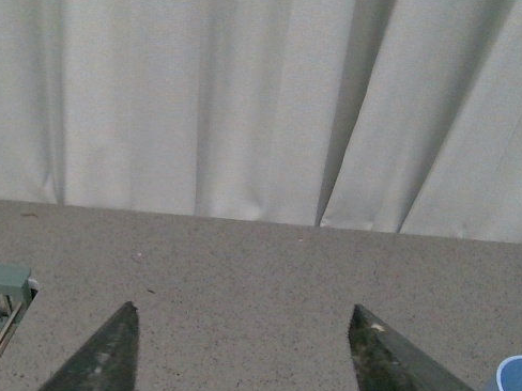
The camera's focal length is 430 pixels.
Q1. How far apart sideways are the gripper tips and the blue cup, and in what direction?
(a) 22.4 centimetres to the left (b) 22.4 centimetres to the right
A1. b

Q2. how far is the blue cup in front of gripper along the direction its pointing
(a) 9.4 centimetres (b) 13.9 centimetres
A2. b

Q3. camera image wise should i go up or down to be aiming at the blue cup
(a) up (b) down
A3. b

